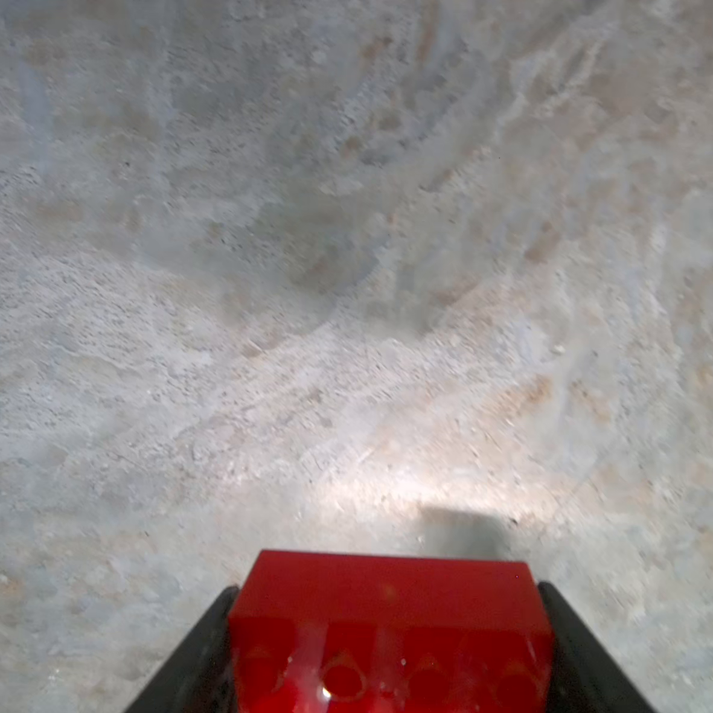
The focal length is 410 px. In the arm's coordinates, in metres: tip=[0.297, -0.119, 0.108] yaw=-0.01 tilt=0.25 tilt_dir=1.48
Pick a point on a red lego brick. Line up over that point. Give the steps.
Red lego brick: pixel (365, 640)
Where the gripper would land: (389, 600)
Error right in the image ≈ -0.005 m
Error up in the image ≈ 0.007 m, after correcting for the viewing angle (in raw pixels, the point is below the landing spot)
Image right, in the arm's axes = (cos(yaw), sin(yaw)) = (cos(-0.01), sin(-0.01)) = (1.000, -0.010)
Image up, in the arm's axes = (-sin(yaw), cos(yaw)) = (0.010, 1.000)
Move = error right × image right + error up × image up = -0.005 × (1.000, -0.010) + 0.007 × (0.010, 1.000) = (-0.005, 0.007) m
Target = tip + move = (0.297, -0.119) + (-0.005, 0.007) = (0.292, -0.112) m
Length of the move = √((-0.005)² + 0.007²) = 0.009 m
Lined up before moving (within 0.02 m)? 0.009 < 0.02, so yes
